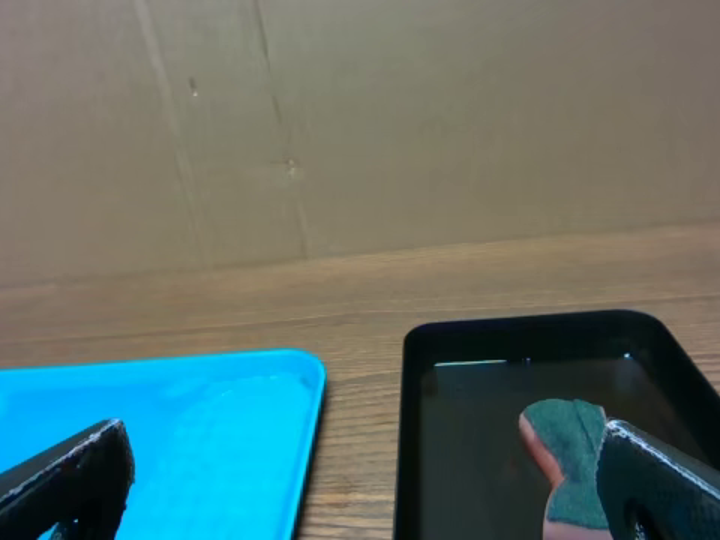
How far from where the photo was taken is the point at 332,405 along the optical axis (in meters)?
0.39

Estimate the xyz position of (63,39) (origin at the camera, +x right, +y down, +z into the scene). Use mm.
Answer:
(-350, -273, 571)

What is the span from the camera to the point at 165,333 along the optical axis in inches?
21.13

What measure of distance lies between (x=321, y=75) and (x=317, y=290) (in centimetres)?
24.8

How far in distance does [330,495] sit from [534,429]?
13.6cm

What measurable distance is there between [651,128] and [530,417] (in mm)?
415

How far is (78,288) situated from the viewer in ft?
2.26

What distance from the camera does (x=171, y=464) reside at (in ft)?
1.16

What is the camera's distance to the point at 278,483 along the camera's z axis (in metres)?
0.33

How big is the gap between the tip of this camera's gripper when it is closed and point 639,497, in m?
0.05

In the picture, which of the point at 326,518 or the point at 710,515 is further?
the point at 326,518

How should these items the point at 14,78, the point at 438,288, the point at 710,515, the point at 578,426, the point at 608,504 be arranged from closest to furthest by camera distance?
the point at 710,515 → the point at 608,504 → the point at 578,426 → the point at 438,288 → the point at 14,78

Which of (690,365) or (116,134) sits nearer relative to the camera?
(690,365)

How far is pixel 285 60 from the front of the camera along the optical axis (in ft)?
1.82

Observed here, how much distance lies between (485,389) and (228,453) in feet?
0.65

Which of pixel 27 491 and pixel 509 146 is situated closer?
pixel 27 491

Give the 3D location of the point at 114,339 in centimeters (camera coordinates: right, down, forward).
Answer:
(-27.2, 7.7, 54.0)

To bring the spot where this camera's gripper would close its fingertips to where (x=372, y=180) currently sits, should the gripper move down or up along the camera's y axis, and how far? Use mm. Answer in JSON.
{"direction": "up", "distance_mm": 146}

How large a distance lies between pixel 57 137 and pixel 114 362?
34.3 centimetres

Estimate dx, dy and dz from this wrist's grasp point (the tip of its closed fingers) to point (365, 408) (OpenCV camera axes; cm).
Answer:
(0.4, 7.4, 28.6)

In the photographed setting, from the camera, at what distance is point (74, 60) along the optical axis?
58.0 cm

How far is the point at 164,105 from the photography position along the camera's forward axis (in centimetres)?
59.3

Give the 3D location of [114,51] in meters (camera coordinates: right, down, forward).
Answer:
(-0.290, -0.258, 0.571)

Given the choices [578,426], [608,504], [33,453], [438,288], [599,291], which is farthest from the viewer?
[438,288]

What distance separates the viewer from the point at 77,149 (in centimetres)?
63.0

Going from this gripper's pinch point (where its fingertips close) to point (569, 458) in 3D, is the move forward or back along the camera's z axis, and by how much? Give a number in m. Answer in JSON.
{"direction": "forward", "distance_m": 0.185}

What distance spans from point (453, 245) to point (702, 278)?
0.888 feet
